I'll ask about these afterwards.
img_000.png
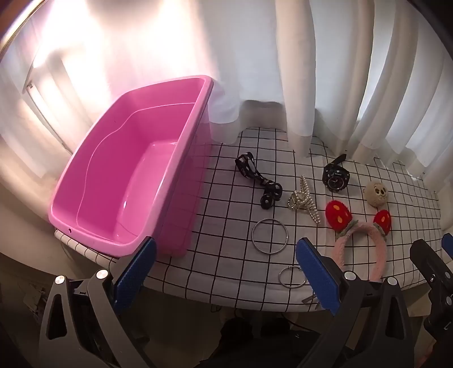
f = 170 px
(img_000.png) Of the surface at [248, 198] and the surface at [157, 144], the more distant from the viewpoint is the surface at [157, 144].
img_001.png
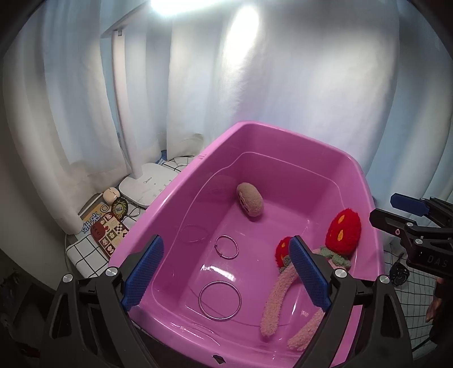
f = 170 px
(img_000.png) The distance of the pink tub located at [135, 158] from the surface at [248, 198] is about 315 mm.
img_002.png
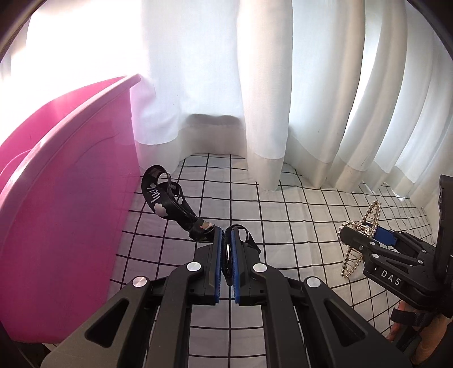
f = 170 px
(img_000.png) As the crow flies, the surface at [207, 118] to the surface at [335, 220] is 350 mm.
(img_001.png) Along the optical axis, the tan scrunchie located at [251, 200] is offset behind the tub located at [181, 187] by 174 mm.
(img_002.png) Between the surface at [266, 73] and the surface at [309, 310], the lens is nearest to the surface at [309, 310].
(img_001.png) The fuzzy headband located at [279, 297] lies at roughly 246 mm from the camera.
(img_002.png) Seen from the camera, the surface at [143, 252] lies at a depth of 208 mm.
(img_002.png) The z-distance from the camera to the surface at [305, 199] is 303 mm.
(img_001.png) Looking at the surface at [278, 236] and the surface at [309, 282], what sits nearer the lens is the surface at [309, 282].
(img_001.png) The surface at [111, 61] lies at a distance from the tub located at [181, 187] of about 295 mm.
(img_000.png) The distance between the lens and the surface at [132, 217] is 362 mm.
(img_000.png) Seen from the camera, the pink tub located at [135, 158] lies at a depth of 421 mm.
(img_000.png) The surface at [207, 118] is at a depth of 373 mm.
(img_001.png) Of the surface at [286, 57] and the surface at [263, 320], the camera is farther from the surface at [286, 57].
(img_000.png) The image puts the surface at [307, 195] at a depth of 324 mm.
